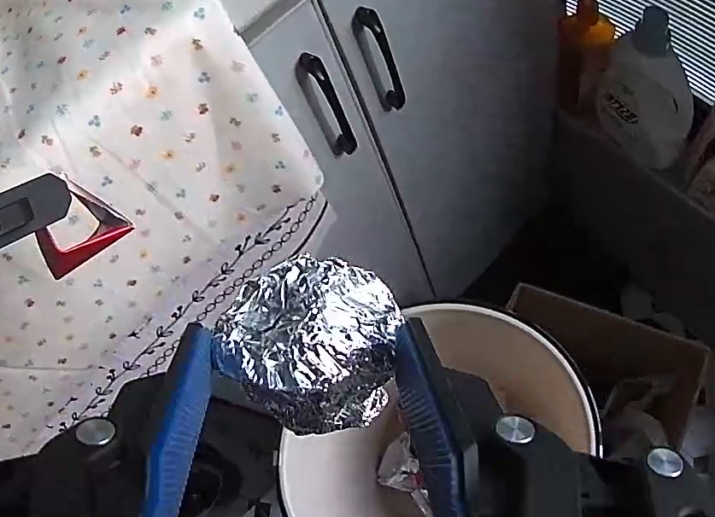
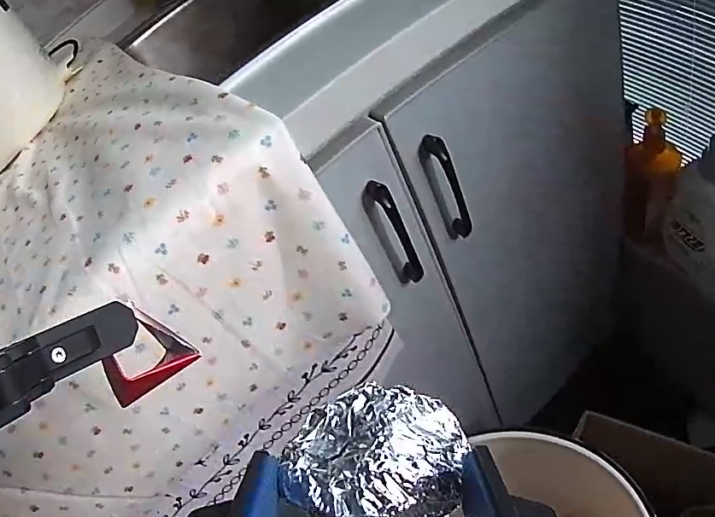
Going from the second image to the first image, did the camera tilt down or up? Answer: down
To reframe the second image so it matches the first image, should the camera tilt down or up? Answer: down
